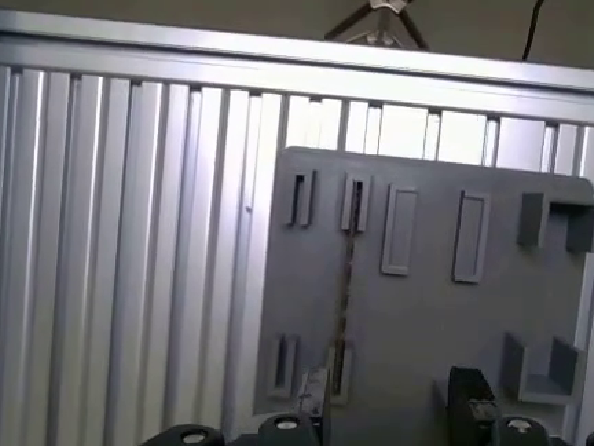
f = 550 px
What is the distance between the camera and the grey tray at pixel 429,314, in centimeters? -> About 35.0 cm.
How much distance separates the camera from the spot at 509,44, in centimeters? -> About 107.7 cm.
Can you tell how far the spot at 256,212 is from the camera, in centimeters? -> About 36.6 cm.
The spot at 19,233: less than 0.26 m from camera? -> Nope.
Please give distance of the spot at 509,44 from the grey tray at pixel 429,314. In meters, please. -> About 0.909 m.
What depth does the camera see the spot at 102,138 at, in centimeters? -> About 37.6 cm.
